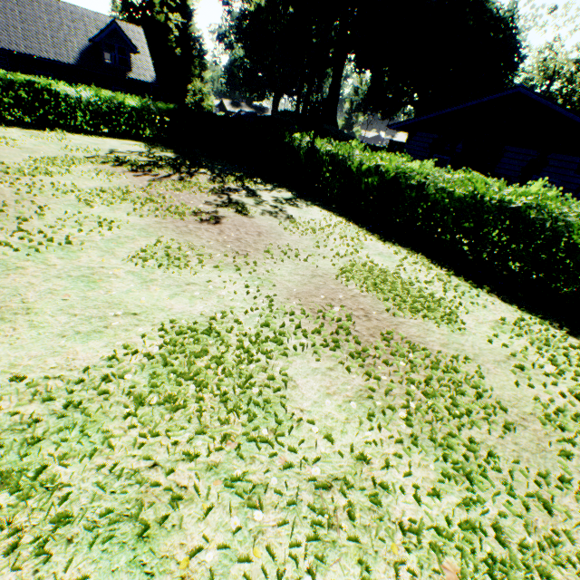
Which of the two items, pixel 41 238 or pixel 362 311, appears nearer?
pixel 362 311

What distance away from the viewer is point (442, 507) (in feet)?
8.49

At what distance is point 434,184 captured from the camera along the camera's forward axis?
9.02 meters

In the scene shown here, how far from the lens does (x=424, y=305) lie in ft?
18.7

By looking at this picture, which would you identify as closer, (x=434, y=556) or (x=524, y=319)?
(x=434, y=556)

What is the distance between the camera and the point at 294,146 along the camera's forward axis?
14.5m

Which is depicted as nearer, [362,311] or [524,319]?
[362,311]

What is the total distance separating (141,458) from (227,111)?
84.7 m

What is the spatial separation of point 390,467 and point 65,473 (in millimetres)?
2898

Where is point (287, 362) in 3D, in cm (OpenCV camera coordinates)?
(-3, 95, 381)

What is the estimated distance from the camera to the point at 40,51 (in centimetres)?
2169

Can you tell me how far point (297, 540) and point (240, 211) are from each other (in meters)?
8.56

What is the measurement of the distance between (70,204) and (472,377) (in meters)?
9.72

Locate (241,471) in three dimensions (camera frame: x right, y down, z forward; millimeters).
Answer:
(-441, 1652, 2637)

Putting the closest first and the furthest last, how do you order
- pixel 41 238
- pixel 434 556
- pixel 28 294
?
1. pixel 434 556
2. pixel 28 294
3. pixel 41 238

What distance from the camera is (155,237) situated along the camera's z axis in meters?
6.71

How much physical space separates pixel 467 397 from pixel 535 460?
87 centimetres

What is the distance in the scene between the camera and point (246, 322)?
14.8 feet

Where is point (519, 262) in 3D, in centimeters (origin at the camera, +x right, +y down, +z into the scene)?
(595, -72, 751)

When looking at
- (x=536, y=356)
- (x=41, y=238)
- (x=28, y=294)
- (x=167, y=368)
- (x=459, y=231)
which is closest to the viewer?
(x=167, y=368)

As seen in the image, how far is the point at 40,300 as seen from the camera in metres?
4.21

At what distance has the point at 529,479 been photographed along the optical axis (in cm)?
298

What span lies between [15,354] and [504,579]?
201 inches
